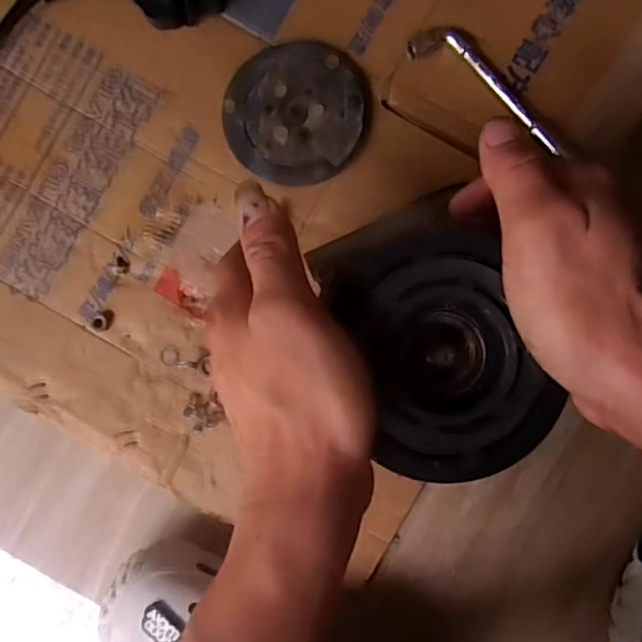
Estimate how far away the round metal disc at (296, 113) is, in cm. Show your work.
Edges: (222, 112), (368, 112)
Actual size ≈ 10.5 cm
Size in the image = 368 − 222 = 146 px
Focal length ≈ 600 px
Depth = focal length × actual size / size in the image = 600 × 10.5 / 146 = 43.2 cm
